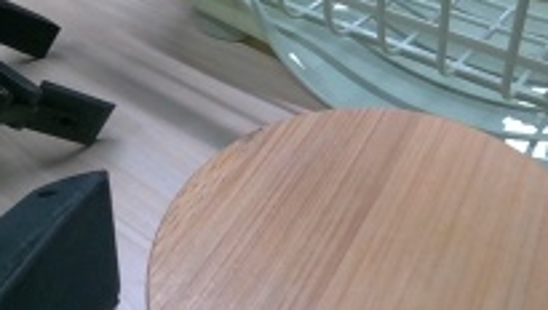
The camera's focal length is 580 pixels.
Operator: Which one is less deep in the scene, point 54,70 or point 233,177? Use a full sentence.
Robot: The nearer to the camera, of point 54,70 and point 233,177, is point 233,177.
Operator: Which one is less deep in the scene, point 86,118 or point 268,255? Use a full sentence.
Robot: The nearer to the camera, of point 86,118 and point 268,255, is point 268,255.
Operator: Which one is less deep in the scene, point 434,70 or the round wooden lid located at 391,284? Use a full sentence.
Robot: The nearer to the camera, of point 434,70 and the round wooden lid located at 391,284, is the round wooden lid located at 391,284.
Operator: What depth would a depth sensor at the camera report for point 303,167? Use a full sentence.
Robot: The camera sees point 303,167 at a depth of 3.9 inches.
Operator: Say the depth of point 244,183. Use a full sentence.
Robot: The distance between the lens and point 244,183 is 3.8 inches.
